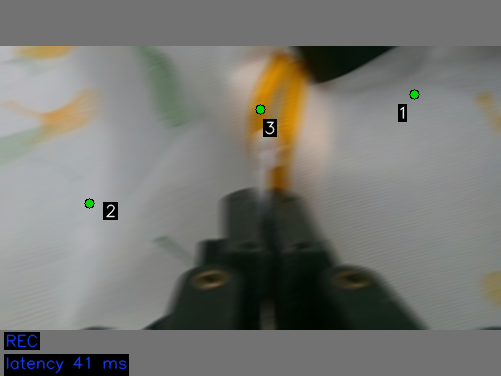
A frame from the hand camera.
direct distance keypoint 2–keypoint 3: 11 cm
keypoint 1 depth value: 12 cm
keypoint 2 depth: 17 cm
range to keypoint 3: 10 cm
